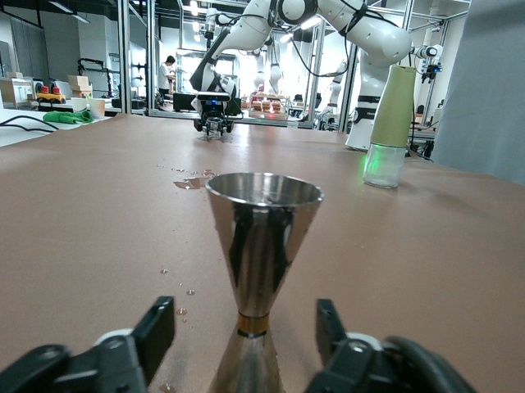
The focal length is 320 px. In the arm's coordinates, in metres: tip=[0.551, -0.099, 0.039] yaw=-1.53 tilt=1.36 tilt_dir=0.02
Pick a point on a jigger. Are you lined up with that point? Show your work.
Jigger: at (262, 246)
Going straight down, the gripper lands at: (244, 320)
Gap right in the picture ≈ 0.006 m
Gap up in the picture ≈ -0.036 m (as if seen from straight overhead; perspective puts the point's pixel above the landing spot)
Picture right, in the arm's axes = (cos(yaw), sin(yaw)) = (cos(-1.53), sin(-1.53)) = (0.041, -0.999)
Picture up, in the arm's axes = (-sin(yaw), cos(yaw)) = (0.999, 0.041)
Move = gap right · picture right + gap up · picture up = 0.006 · (0.041, -0.999) + (-0.036) · (0.999, 0.041) = (-0.036, -0.007) m
Goal = tip + move = (0.551, -0.099) + (-0.036, -0.007) = (0.515, -0.106) m
Distance to move = √((-0.036)² + (-0.007)²) = 0.037 m
Lined up (within 0.02 m)? 0.037 ≥ 0.02, so no
